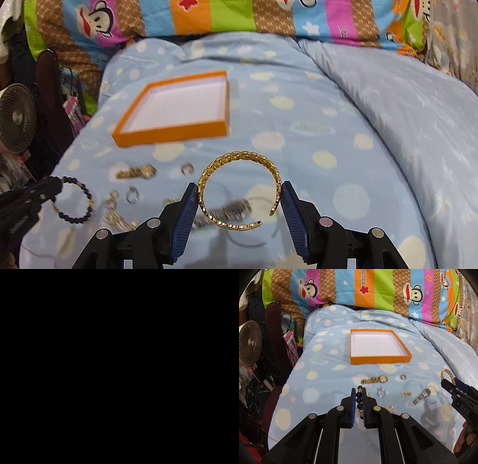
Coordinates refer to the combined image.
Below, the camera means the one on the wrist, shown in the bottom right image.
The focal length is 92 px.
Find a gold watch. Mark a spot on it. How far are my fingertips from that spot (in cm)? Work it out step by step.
Where the fingertips would meet: at (358, 390), depth ≈ 13.1 cm
Gold watch: at (374, 379), depth ≈ 24.0 cm
Ahead = object depth - fingertip depth = 24.0 - 13.1 = 10.9 cm
Right of the fingertips ≈ 4.3 cm
Down from the fingertips ≈ 0.1 cm
Total distance = √(ahead² + right² + down²) = √(10.9² + 4.3² + 0.1²) = 11.7 cm
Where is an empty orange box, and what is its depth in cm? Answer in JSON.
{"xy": [379, 360], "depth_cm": 27.3}
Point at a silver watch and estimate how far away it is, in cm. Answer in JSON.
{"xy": [422, 396], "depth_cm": 19.2}
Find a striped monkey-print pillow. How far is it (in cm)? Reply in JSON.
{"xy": [366, 288], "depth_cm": 44.3}
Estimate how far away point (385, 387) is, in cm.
22.4
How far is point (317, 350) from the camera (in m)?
0.336
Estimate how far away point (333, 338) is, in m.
0.398
